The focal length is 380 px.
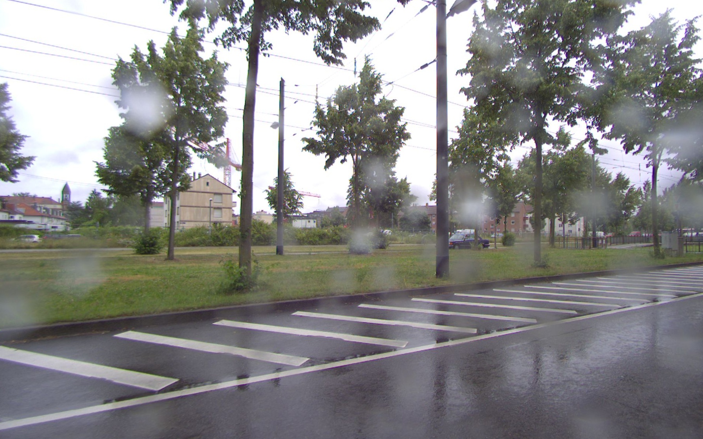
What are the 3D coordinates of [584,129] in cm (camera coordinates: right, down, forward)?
(814, -300, 1317)

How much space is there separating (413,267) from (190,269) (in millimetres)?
6717

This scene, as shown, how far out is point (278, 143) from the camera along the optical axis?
1983cm

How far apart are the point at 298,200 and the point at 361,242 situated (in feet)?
41.7

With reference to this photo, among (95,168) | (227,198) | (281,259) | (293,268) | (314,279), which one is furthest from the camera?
(227,198)

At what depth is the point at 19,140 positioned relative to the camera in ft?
80.1

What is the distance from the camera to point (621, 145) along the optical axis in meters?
20.6

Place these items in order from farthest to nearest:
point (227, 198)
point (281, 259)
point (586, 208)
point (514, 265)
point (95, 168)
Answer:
point (227, 198) → point (586, 208) → point (95, 168) → point (281, 259) → point (514, 265)

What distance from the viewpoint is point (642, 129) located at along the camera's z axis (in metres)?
17.3

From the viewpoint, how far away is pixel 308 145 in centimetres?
2237

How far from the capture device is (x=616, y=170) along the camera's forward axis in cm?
6428

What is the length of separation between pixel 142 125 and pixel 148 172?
33.9 ft

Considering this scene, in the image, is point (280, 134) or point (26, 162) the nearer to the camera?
point (280, 134)

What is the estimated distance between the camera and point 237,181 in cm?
759

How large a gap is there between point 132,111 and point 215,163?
378cm

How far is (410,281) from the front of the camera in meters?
8.81

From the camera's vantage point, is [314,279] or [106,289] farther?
[314,279]

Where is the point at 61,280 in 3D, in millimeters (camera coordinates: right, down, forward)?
(-6539, 1322, 8902)

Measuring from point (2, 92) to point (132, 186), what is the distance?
8.33 meters

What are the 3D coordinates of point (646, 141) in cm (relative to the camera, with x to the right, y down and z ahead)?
(1568, -402, 2001)

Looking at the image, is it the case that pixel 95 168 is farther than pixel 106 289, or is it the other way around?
pixel 95 168

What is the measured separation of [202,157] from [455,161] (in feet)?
60.8

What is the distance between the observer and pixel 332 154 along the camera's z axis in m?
22.5
